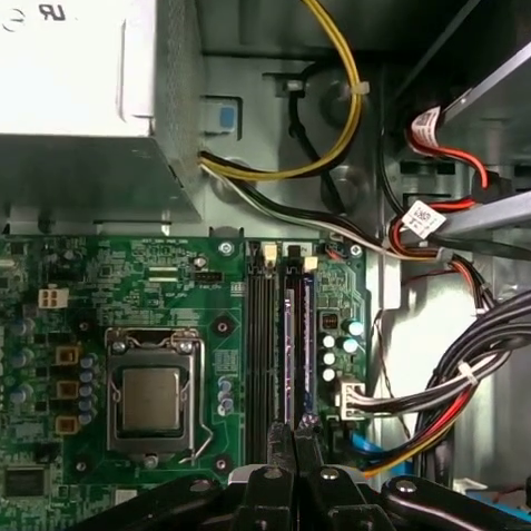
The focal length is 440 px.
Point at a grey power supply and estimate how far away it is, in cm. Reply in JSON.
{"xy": [23, 75], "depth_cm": 10.2}
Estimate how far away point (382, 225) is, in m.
0.26
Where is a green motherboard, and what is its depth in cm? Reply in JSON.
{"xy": [46, 286], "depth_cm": 23.8}
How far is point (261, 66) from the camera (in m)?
0.26
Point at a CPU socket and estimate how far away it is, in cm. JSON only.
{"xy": [150, 399], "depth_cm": 23.4}
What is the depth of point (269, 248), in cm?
23.3
